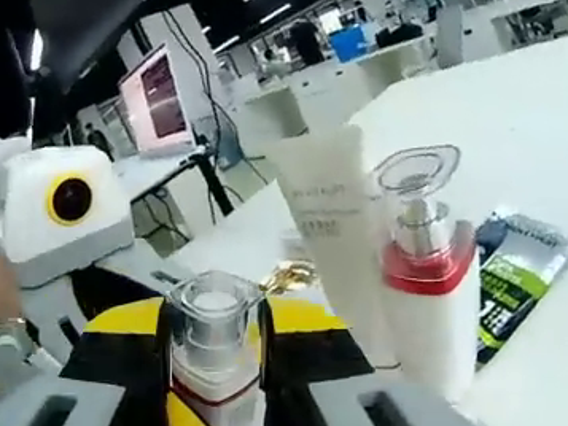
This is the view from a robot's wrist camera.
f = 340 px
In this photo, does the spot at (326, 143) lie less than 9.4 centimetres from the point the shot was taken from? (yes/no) No.
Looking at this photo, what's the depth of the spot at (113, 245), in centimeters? 16.9
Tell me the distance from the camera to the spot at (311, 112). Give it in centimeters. 294.9
